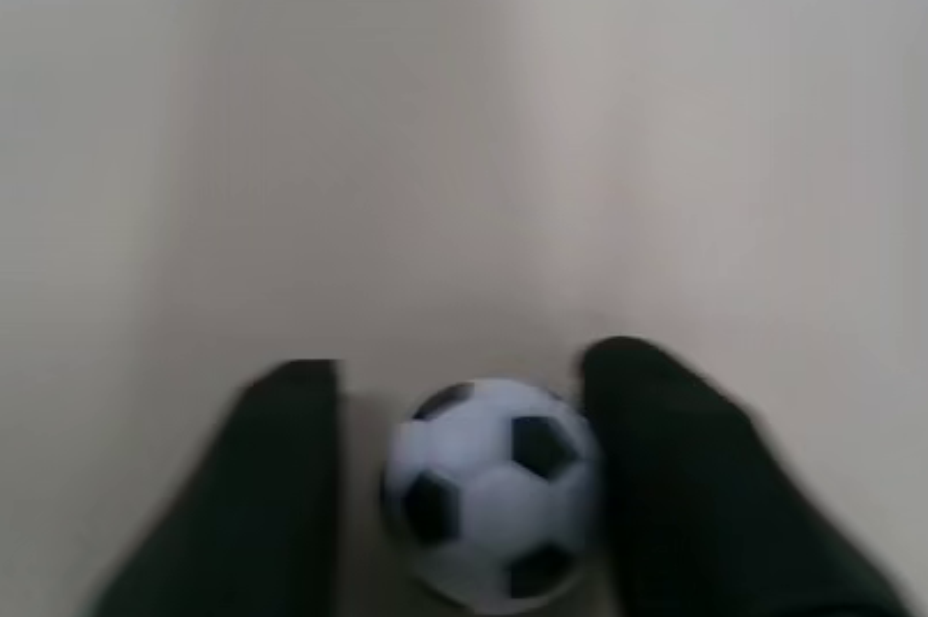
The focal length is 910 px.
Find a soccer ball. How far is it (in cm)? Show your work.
Location: (493, 493)
Edges: (490, 378), (490, 615)
Apparent size = 615 - 378 = 237 px
Real size: about 2.1 cm
Depth = focal length * real size / apparent size = 910 * 2.1 / 237 = 8.1 cm
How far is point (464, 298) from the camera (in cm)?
11.3
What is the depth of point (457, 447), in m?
0.08
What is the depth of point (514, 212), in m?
0.12
